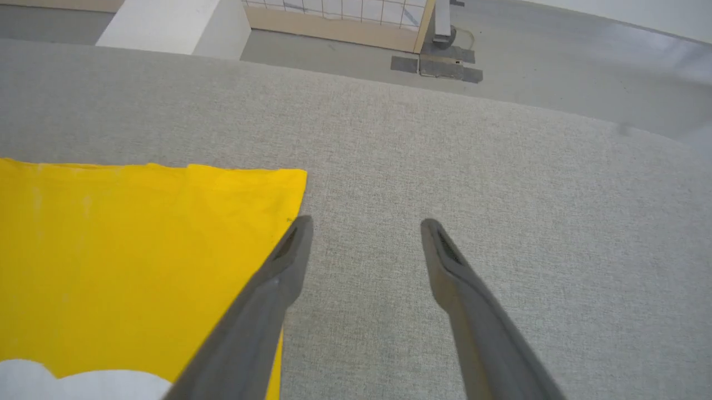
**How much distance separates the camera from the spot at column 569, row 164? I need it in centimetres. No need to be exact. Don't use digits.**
twenty-four centimetres

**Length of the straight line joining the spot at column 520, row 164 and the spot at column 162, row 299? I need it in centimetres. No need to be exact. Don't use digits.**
twenty-nine centimetres

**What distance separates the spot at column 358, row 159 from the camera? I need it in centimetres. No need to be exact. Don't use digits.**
twenty-two centimetres

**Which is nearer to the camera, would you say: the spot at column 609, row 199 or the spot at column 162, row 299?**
the spot at column 162, row 299

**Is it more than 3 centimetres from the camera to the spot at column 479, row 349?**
yes

